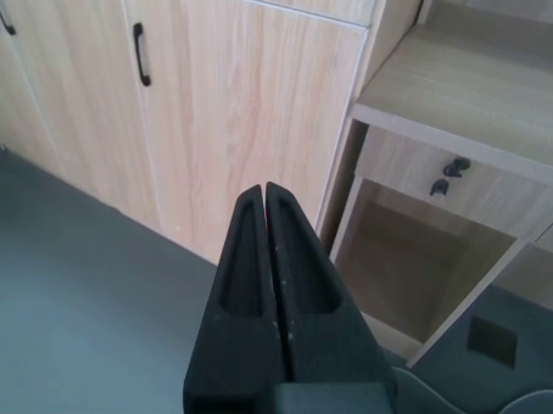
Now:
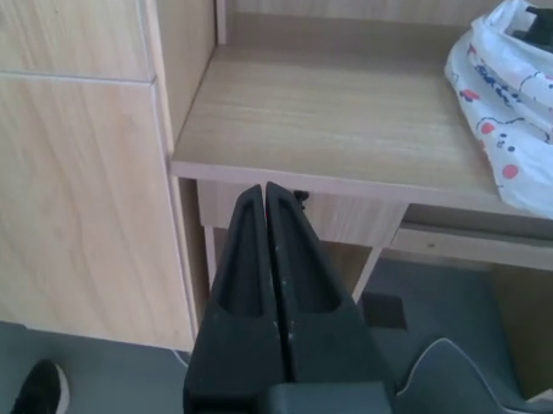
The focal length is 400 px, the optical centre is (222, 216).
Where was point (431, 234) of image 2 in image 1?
out of view
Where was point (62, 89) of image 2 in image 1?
[292, 20]
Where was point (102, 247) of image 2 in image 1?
[260, 172]
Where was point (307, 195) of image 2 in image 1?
[469, 164]
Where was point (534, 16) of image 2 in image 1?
out of view
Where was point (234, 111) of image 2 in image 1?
[419, 79]
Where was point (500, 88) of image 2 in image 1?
out of view
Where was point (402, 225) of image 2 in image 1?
out of view
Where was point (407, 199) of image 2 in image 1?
out of view
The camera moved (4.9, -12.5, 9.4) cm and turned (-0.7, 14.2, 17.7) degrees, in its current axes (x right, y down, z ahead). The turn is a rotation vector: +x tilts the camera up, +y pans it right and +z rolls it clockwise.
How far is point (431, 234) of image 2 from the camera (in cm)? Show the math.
In image 1: out of view, so can't triangulate
Depth ≈ 52.1 cm
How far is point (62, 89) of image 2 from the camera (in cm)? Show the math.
In image 1: (292, 20)
Lens distortion: small
Without the rotation = (292, 20) rotated by (0.7, -14.2, -17.7) degrees = (129, 16)
Parallax in y = 16 - 89 = -73 px
Pixels from centre = 16 - 216 = -200 px
Depth = (focal length * move down - pixels from centre * move ahead) / parallax = (400 * (-12.5) - (-200) * 9.4) / (-73) = (-5000 - (-1880)) / (-73) = -3120 / (-73) = 42.7 cm
